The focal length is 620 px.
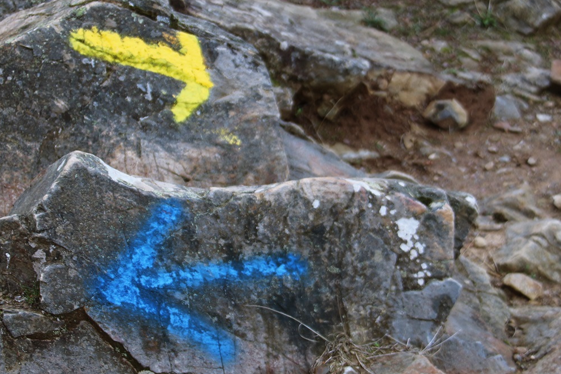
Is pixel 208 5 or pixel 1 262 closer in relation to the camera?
pixel 1 262

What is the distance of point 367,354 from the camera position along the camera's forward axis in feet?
7.89

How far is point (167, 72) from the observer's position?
10.2 feet

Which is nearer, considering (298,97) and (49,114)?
(49,114)

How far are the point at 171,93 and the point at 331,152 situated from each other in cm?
130

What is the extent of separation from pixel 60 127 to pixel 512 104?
14.0ft

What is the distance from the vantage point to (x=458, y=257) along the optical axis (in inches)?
140

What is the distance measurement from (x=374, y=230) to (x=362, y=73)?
8.23 ft

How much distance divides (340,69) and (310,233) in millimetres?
2530

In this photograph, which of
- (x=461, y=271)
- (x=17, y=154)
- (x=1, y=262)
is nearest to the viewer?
(x=1, y=262)

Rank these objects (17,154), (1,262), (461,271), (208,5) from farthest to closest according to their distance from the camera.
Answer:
1. (208,5)
2. (461,271)
3. (17,154)
4. (1,262)

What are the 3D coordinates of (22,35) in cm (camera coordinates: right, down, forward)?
(-118, -69, 287)

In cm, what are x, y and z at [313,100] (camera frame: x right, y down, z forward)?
(26, -67, 483)

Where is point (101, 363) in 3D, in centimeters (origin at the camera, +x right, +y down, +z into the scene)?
(-62, 61, 220)

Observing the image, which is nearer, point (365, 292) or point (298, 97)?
point (365, 292)

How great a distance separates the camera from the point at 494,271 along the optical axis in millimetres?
3879

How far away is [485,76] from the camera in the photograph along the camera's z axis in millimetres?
5872

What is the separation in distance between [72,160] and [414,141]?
3.67 metres

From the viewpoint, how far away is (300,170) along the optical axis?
357 cm

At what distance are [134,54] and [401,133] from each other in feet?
9.50

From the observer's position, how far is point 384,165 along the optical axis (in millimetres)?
5064

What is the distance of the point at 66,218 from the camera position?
2183 millimetres

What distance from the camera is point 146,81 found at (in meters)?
3.03
